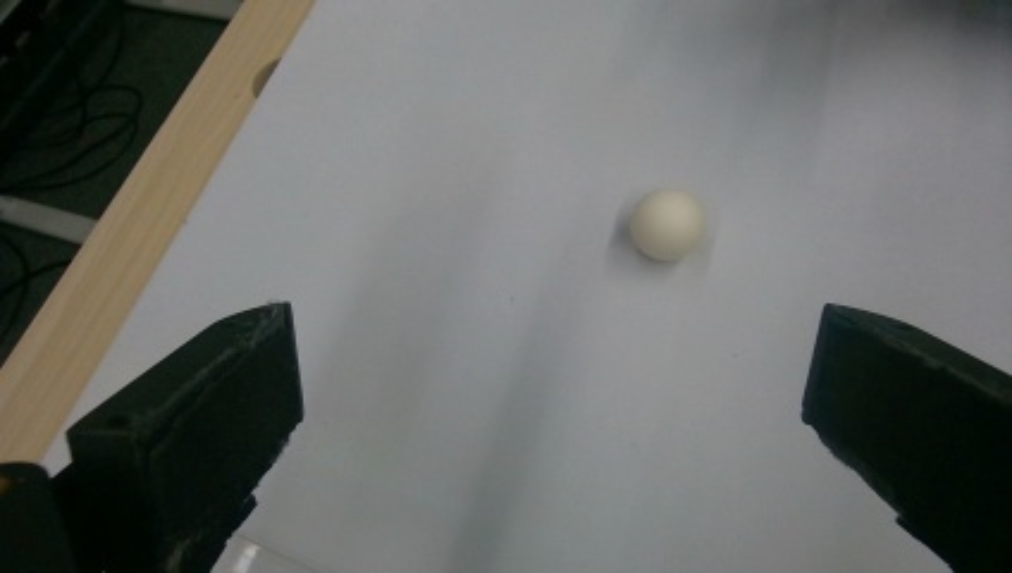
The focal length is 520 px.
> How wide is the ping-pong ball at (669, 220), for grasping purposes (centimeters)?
The ping-pong ball at (669, 220): about 3.7 cm.
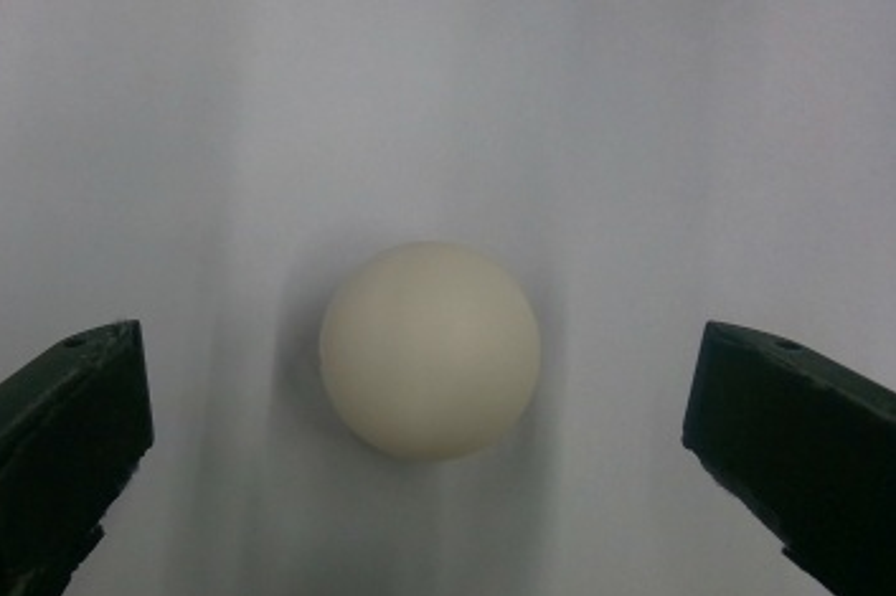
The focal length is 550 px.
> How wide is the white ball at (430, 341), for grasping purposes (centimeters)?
The white ball at (430, 341): about 3.9 cm.
